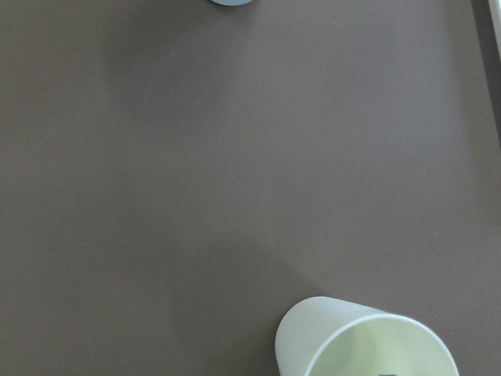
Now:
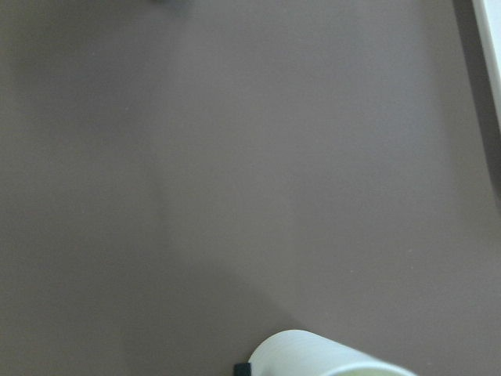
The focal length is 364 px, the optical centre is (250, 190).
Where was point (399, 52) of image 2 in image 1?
out of view
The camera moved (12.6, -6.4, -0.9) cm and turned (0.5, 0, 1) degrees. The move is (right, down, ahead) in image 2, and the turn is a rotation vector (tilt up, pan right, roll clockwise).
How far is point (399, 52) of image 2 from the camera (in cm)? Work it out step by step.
Match in image 1: out of view, so can't triangulate
Depth by eye ~ 28.7 cm
